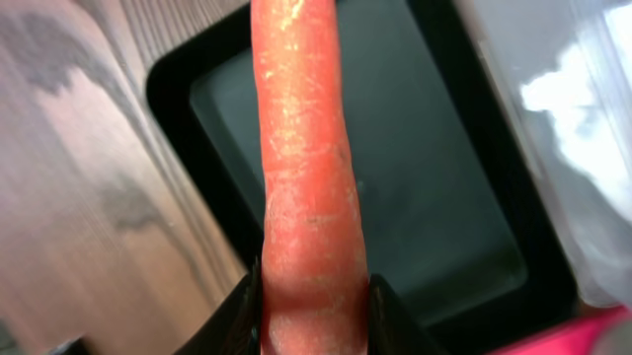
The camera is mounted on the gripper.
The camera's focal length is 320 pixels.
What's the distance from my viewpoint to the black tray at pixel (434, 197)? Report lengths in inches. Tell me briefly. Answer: Estimated at 9.1 in.
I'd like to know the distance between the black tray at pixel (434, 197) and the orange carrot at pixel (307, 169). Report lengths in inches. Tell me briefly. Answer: Around 7.0 in.
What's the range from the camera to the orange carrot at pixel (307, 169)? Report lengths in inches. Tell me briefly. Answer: About 3.0 in.
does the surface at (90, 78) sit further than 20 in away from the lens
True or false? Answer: False
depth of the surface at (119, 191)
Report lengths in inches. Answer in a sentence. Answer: The depth is 9.7 in.
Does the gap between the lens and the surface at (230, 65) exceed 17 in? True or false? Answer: False
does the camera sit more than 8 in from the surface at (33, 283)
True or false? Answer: True
